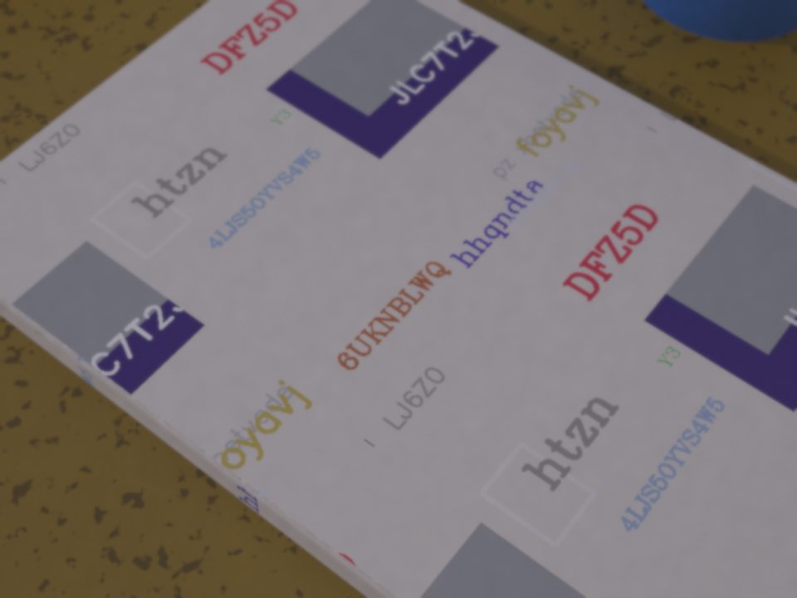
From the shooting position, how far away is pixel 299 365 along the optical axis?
11.25 inches

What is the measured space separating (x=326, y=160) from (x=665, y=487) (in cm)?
12.3

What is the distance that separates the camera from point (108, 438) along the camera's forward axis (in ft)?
0.935

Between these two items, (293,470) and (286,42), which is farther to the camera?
(286,42)

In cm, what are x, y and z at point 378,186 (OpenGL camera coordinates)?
(-0.5, 2.9, -31.7)

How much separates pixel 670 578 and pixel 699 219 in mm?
99

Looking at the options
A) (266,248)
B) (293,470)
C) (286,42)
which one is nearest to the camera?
(293,470)

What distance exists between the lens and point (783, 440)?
277 mm

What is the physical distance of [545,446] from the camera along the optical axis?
275 millimetres

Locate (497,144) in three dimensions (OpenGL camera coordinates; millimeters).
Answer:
(27, 41, -326)

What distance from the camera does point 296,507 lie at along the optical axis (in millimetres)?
265

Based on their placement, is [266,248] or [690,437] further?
[266,248]

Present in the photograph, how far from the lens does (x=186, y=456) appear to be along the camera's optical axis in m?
0.281

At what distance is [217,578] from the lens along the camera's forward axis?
0.873ft

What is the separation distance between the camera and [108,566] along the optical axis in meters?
0.267

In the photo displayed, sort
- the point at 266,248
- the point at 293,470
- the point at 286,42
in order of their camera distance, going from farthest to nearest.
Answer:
the point at 286,42 → the point at 266,248 → the point at 293,470

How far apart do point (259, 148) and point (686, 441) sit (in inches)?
5.29

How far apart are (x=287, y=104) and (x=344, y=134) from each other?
19mm

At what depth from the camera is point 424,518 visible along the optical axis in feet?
0.867

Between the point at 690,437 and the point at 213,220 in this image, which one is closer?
the point at 690,437

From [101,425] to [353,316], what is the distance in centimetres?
6.5

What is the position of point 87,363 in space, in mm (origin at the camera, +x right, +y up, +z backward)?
(-73, -15, -286)

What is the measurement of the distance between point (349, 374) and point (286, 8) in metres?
0.126
